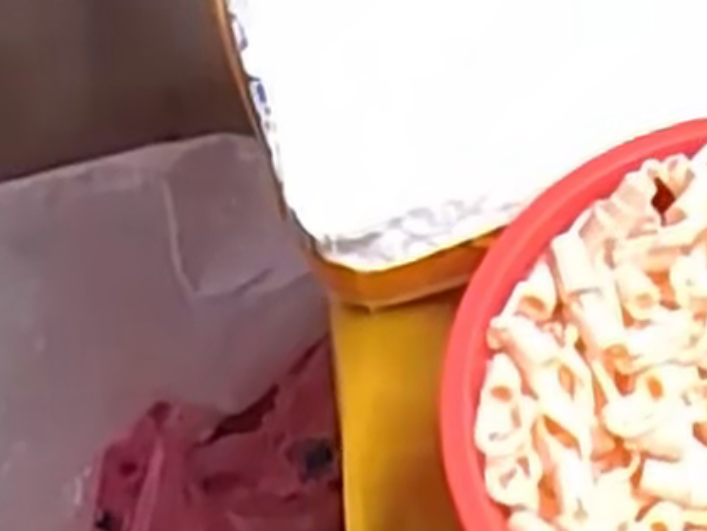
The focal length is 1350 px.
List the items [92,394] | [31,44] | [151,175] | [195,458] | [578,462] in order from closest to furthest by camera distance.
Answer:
[578,462] < [151,175] < [92,394] < [195,458] < [31,44]

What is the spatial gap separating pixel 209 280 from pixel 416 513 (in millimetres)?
306

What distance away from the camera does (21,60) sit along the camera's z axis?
1.352 m

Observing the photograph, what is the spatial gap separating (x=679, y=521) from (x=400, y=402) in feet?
0.254

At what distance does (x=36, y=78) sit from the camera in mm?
1351

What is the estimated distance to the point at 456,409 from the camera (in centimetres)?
26.6

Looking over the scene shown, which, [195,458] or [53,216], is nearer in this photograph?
[53,216]

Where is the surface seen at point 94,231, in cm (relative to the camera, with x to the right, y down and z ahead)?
(-11.5, -1.5, 62.7)

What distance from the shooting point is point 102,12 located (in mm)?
1354

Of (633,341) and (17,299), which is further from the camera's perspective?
(17,299)

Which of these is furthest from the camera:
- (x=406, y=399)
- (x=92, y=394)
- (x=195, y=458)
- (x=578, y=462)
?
(x=195, y=458)

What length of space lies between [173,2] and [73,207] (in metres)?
0.762

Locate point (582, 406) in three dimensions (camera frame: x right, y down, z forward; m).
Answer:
(0.046, 0.029, 0.271)

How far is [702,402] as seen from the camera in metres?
0.264

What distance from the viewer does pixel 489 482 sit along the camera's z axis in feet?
0.869

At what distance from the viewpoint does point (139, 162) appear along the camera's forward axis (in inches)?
24.05

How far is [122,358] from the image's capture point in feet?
2.207

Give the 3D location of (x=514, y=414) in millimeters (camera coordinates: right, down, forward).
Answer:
(32, 29, 265)

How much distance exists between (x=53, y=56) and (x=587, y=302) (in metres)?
1.146

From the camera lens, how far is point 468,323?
10.88 inches

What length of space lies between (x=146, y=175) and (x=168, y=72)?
0.739 m

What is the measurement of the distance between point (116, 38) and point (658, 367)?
3.727 feet

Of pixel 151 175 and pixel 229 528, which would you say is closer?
pixel 151 175
